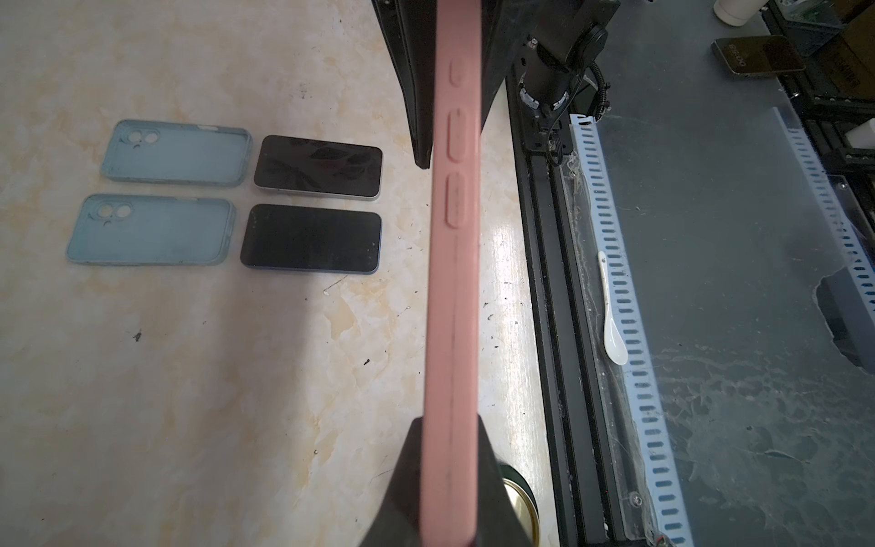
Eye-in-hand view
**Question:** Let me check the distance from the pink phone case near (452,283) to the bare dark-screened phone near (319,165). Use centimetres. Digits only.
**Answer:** 37.1

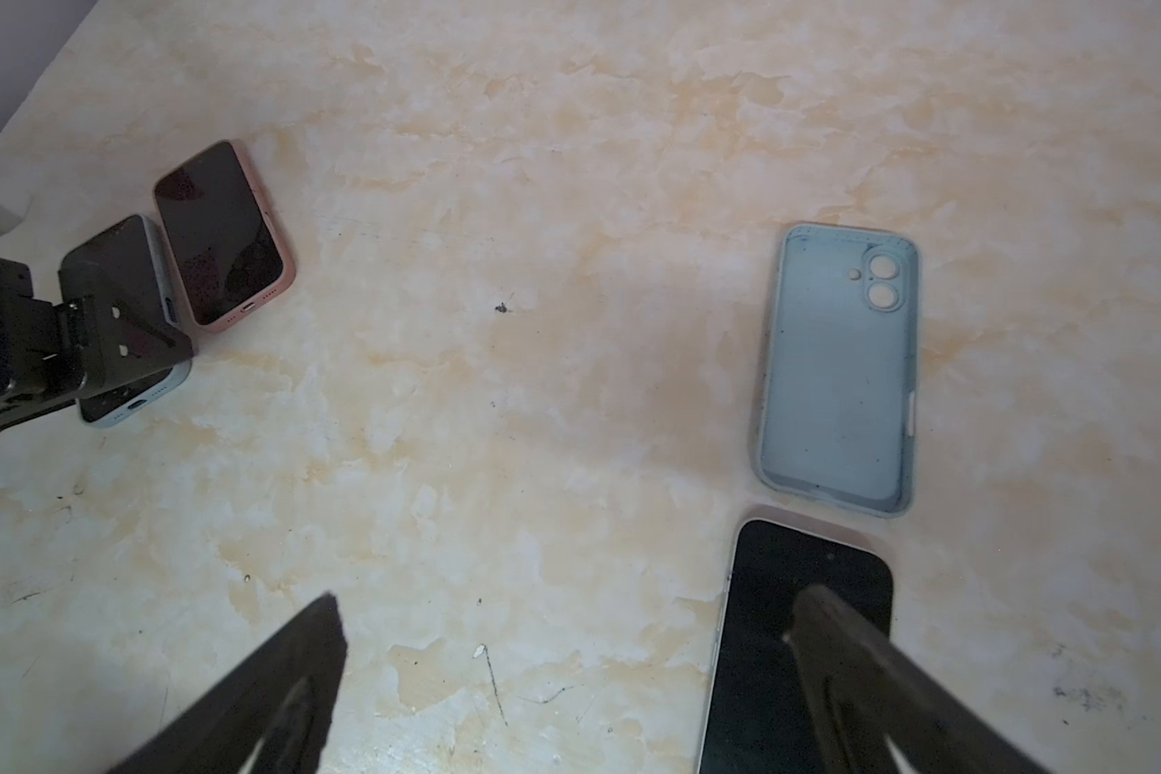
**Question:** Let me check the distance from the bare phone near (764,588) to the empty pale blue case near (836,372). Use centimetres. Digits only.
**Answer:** 11.6

